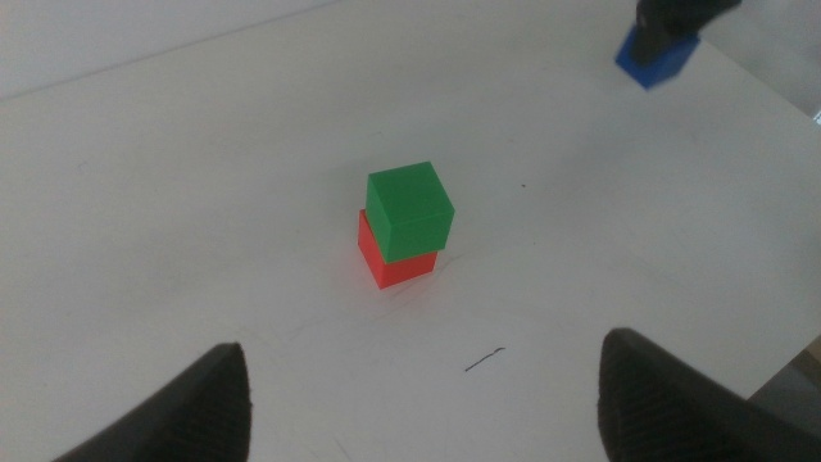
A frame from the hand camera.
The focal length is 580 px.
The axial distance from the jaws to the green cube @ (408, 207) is 30.0 centimetres.
